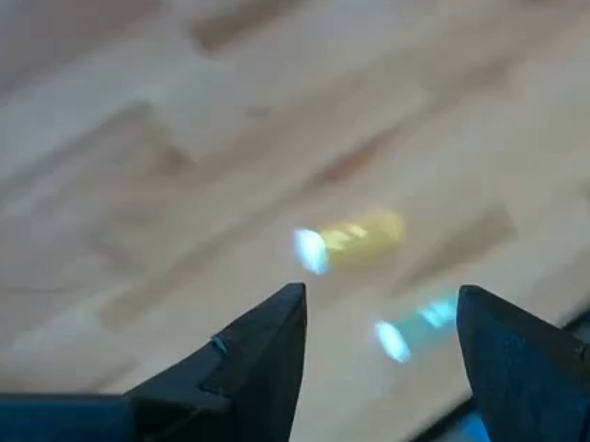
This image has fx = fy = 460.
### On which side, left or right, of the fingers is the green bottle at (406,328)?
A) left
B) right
B

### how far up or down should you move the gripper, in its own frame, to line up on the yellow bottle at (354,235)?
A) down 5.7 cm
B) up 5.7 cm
A

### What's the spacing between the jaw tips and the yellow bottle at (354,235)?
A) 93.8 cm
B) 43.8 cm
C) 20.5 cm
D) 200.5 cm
C

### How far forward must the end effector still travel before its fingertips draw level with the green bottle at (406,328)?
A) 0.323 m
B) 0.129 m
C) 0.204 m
C

